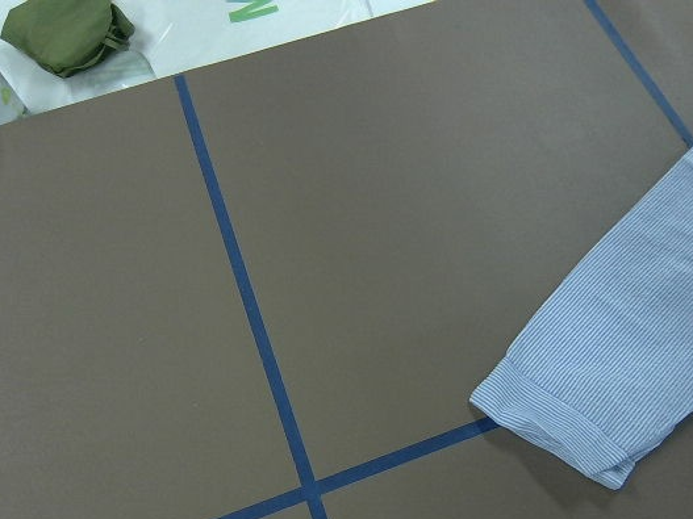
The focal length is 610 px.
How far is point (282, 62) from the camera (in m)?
0.570
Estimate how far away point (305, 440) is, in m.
0.436
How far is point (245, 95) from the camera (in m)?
0.556
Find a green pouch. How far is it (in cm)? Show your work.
Pixel: (69, 36)
Opposite edges: (1, 38), (128, 38)
Size in the image = 128 - 1 = 127 px
Real size: about 13.9 cm
Depth = focal length * real size / size in the image = 610 * 13.9 / 127 = 66.8 cm
